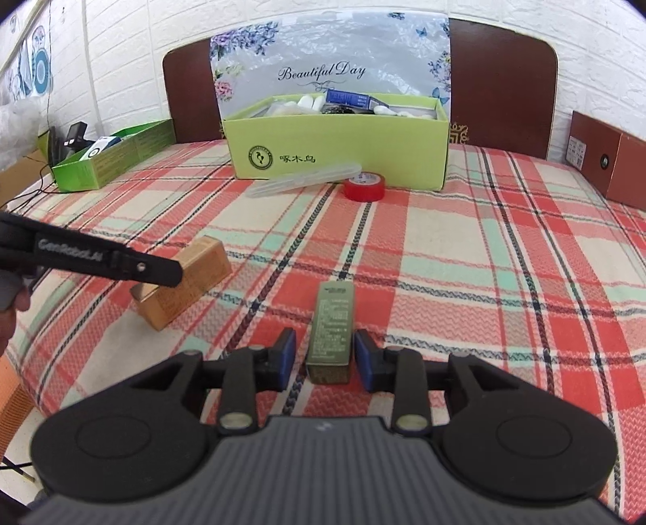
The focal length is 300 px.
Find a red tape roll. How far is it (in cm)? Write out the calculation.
Position in the image: (366, 186)
Endpoints: (343, 186), (385, 186)
Size in the image = 385 − 343 = 42 px
Real size ≈ 4.6 cm
Distance from the camera = focal length × real size / size in the image = 300 × 4.6 / 42 = 32.9 cm
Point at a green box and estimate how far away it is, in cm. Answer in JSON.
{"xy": [407, 150], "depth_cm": 30.8}
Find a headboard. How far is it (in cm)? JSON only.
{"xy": [503, 72], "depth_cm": 37.7}
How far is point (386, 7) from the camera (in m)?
0.388
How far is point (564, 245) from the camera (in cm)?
23.8
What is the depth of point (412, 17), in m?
0.372
